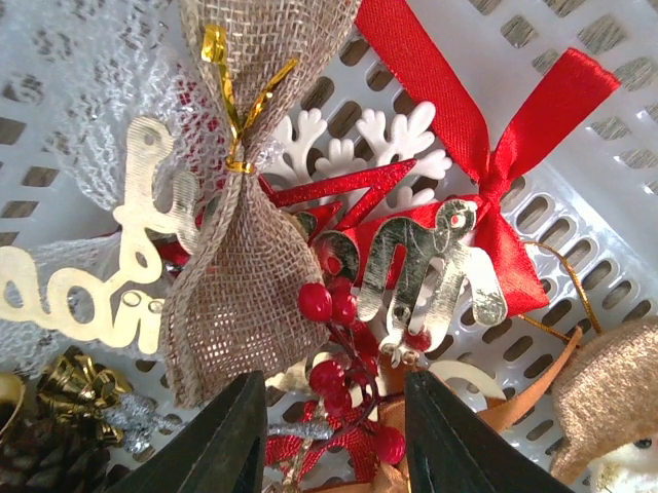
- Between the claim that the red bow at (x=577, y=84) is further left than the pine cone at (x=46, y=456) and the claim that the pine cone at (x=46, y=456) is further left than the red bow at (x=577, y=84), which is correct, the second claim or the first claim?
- The second claim
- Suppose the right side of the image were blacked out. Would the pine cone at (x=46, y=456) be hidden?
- No
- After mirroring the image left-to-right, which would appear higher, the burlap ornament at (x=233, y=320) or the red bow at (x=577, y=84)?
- The red bow
